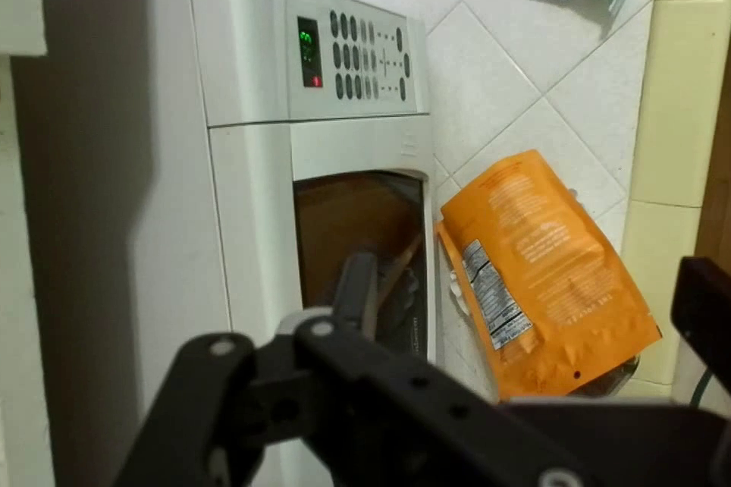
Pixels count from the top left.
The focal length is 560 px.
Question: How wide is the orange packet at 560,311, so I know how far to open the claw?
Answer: 12.7 centimetres

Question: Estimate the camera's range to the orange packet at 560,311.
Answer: 41.2 centimetres

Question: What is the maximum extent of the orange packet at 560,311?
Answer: 17.8 centimetres

